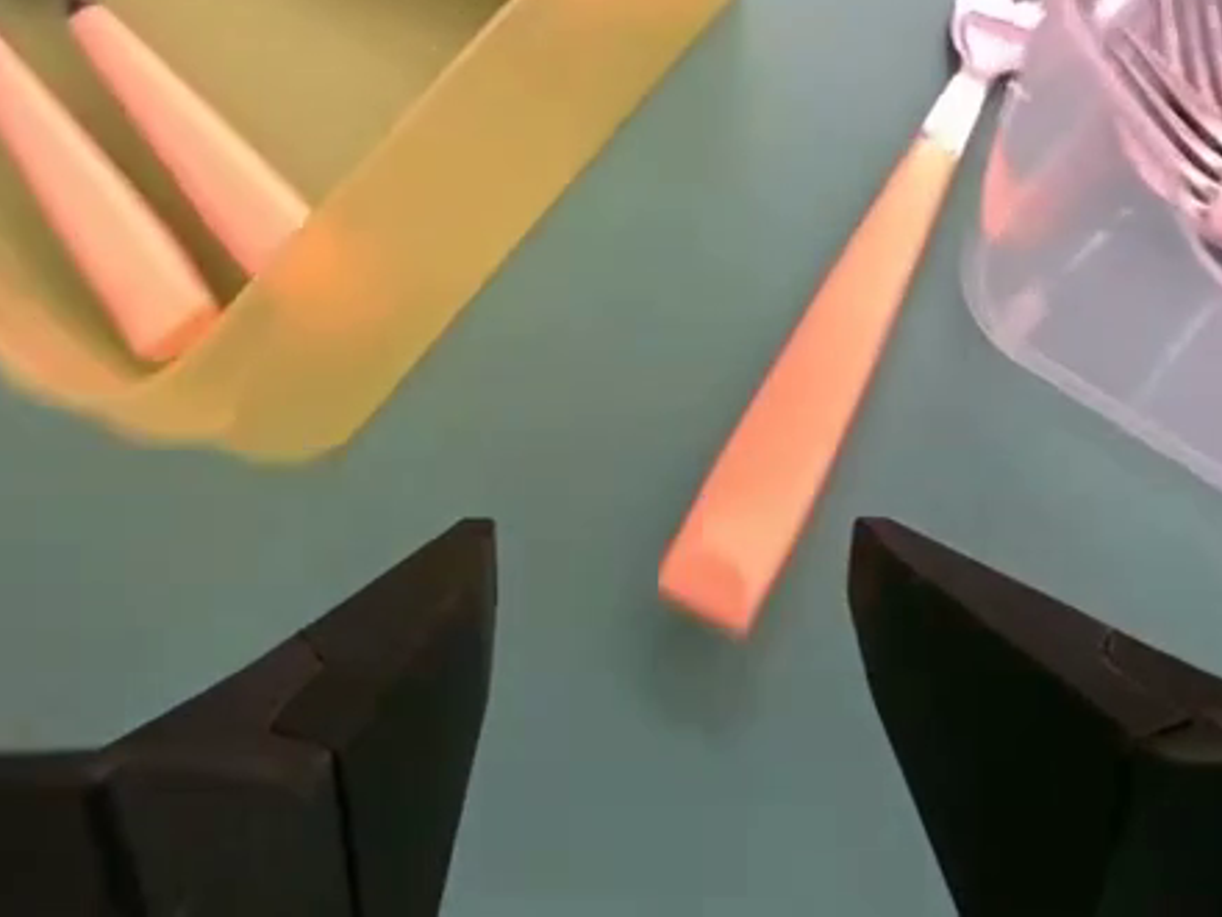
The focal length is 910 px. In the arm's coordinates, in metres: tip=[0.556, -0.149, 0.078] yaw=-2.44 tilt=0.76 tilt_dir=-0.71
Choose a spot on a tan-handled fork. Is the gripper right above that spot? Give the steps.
Tan-handled fork: pixel (820, 373)
Where the gripper would land: (719, 636)
Gap right in the image: about 0.021 m
Gap up in the image: about 0.049 m
Image right, in the arm's axes = (cos(yaw), sin(yaw)) = (cos(-2.44), sin(-2.44)) = (-0.764, -0.645)
Image up, in the arm's axes = (-sin(yaw), cos(yaw)) = (0.645, -0.764)
Move = gap right * image right + gap up * image up = 0.021 * (-0.764, -0.645) + 0.049 * (0.645, -0.764) = (0.016, -0.051) m
Goal = tip + move = (0.556, -0.149) + (0.016, -0.051) = (0.572, -0.200) m
Length of the move = sqrt(0.016^2 + (-0.051)^2) = 0.053 m
Lined up (within 0.02 m)? 0.053 >= 0.02, so no
